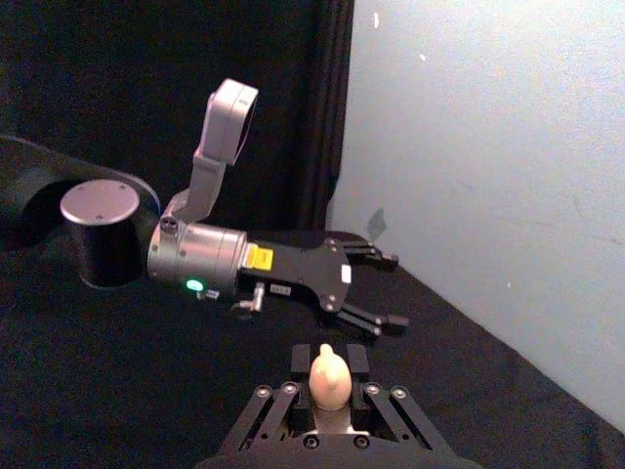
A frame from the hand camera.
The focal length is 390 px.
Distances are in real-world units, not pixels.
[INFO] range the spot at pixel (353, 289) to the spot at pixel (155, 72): 612 mm
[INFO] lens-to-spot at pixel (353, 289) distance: 618 mm
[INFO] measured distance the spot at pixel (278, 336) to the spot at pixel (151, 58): 656 mm
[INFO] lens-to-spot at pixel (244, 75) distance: 867 mm
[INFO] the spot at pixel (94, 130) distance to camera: 802 mm
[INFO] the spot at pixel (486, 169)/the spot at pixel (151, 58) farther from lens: the spot at pixel (151, 58)
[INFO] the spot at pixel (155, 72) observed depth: 804 mm
